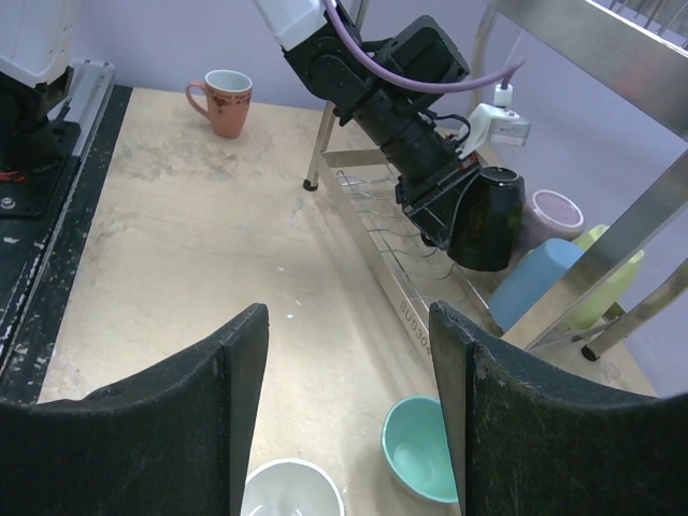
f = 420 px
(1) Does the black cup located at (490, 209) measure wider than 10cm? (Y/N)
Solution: N
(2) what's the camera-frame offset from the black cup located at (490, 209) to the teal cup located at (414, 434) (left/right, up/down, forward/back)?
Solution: Left: 9.3cm, down: 22.5cm and back: 5.8cm
